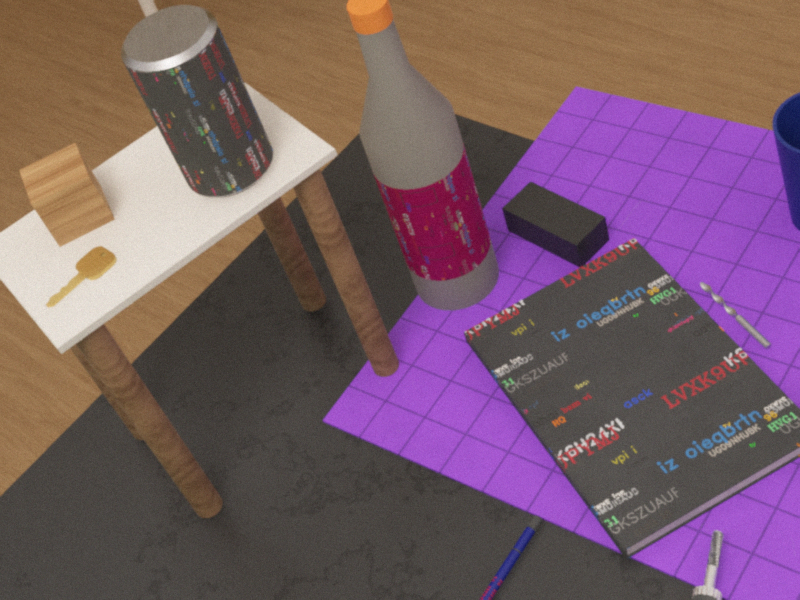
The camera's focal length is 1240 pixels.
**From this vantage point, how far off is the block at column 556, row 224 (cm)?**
107

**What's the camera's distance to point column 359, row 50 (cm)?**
253

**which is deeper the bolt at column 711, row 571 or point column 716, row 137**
point column 716, row 137

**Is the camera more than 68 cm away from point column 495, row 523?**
yes

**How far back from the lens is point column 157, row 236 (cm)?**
86

